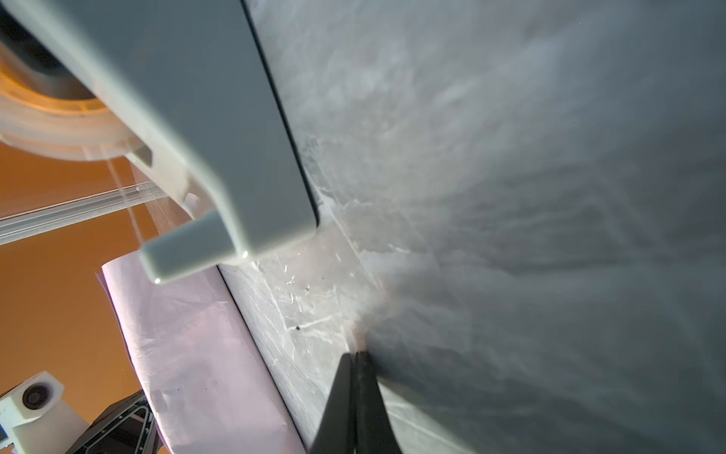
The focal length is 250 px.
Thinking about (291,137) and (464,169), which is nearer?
(464,169)

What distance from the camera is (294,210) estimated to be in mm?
75

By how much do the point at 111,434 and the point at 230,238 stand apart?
0.315 meters

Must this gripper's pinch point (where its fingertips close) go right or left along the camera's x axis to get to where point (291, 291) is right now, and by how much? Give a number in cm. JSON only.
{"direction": "left", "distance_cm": 3.1}

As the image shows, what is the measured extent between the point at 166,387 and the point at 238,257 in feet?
0.674

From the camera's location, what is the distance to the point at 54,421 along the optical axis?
240 mm

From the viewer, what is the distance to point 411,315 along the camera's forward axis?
0.068 m

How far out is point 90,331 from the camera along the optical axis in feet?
2.099

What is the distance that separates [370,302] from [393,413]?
46mm

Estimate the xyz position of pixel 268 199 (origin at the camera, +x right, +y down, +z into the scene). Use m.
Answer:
(-0.024, -0.005, 0.071)

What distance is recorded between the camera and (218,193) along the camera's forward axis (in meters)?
0.065

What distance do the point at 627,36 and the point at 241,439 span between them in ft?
0.970

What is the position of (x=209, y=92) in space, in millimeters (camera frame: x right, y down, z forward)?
(-36, -29, 63)

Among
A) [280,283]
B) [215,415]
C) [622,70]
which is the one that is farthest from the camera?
[215,415]

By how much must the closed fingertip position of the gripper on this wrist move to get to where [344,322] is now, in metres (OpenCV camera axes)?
(-0.003, -0.013, 0.003)

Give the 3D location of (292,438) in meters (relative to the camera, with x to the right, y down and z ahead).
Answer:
(-0.060, 0.193, 0.239)

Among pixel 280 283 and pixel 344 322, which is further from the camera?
pixel 280 283

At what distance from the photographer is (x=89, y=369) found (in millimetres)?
625

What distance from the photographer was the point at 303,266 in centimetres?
10.6

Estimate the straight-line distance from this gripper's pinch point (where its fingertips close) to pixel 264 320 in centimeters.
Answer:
11.5

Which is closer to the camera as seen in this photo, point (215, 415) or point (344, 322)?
point (344, 322)

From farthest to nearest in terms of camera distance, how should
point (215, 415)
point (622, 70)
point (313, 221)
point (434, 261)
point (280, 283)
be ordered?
point (215, 415) > point (280, 283) > point (313, 221) > point (434, 261) > point (622, 70)

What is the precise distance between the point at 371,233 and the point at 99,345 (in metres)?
0.918

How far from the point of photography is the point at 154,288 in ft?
0.672

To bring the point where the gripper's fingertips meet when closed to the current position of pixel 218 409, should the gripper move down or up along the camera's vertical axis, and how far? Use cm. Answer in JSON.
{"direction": "down", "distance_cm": 9.9}

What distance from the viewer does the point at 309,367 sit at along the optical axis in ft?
0.486
